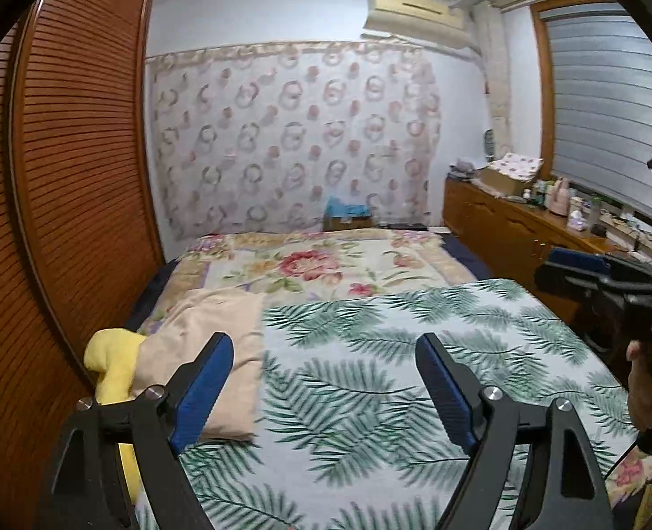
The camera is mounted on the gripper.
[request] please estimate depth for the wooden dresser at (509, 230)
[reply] Roughly 144.6 cm.
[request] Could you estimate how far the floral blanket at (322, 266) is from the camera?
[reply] Roughly 115.5 cm.
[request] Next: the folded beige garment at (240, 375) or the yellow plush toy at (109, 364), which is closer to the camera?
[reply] The folded beige garment.
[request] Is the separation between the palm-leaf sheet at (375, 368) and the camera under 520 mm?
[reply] Yes.
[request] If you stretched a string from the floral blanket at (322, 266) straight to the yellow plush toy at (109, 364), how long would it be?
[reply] Roughly 90.0 cm.
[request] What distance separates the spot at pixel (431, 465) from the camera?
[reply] Roughly 20.5 cm.
